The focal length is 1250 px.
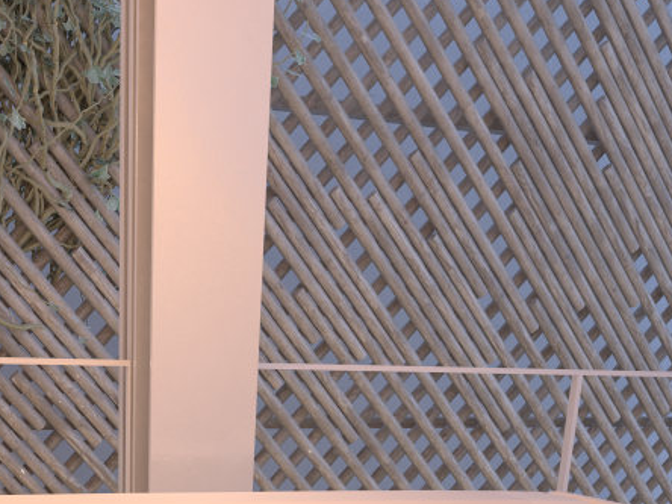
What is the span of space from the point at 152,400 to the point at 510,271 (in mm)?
3812

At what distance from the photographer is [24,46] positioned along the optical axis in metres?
3.24

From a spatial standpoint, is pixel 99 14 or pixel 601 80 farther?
pixel 601 80

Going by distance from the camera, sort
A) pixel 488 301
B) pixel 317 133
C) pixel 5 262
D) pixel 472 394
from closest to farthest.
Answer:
1. pixel 5 262
2. pixel 317 133
3. pixel 472 394
4. pixel 488 301

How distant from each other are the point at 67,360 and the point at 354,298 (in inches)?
78.1

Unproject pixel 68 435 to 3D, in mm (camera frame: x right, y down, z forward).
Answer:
(-667, 405, 3284)

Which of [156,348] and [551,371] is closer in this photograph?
[156,348]

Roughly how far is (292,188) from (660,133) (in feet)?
3.96

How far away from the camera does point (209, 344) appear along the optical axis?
5.78ft

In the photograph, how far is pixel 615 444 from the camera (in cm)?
420

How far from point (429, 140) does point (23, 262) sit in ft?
3.87

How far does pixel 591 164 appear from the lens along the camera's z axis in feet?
13.5

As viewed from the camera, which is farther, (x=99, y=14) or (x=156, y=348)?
(x=99, y=14)

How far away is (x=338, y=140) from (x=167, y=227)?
3418mm

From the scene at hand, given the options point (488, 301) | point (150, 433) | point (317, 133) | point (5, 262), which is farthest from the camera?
point (488, 301)

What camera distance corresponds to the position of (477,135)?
394cm

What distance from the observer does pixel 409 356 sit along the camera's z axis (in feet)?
12.5

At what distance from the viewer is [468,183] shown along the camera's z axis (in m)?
3.98

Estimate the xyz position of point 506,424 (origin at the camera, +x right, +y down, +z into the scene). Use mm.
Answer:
(517, 475, 3977)

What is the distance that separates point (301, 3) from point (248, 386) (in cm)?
200

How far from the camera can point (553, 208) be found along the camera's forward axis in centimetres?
406

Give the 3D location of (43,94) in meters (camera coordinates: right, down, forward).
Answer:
(-0.67, -0.34, 3.26)

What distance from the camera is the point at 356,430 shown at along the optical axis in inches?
147
